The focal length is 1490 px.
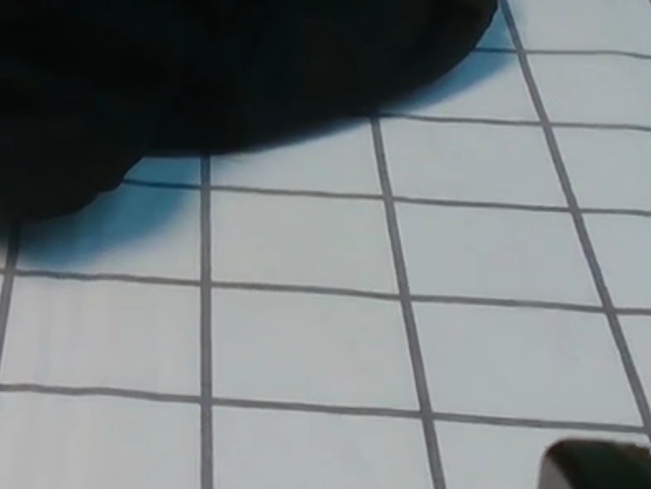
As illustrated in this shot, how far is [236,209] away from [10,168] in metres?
0.07

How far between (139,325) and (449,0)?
0.527 ft

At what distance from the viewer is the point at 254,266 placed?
1.199ft

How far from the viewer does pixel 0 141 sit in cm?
33.6

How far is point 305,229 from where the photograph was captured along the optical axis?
0.38 meters

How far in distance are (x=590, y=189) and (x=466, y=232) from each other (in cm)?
4.1

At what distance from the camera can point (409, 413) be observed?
33.4cm

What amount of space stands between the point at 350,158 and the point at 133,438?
0.397 feet

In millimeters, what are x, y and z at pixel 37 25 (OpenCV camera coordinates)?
(-67, -51, 344)

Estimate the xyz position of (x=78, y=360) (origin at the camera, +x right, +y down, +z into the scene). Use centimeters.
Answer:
(-5.5, 2.6, 33.1)

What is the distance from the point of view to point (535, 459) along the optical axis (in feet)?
1.07

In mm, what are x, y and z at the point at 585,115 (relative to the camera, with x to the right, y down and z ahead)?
(72, -37, 436)

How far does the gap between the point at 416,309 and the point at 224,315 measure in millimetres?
46

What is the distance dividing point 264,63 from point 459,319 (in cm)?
9.6

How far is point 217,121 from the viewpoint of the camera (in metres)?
0.40

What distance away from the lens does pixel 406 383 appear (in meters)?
0.34

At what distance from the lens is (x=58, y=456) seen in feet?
1.01

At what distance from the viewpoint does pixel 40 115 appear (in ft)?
1.12
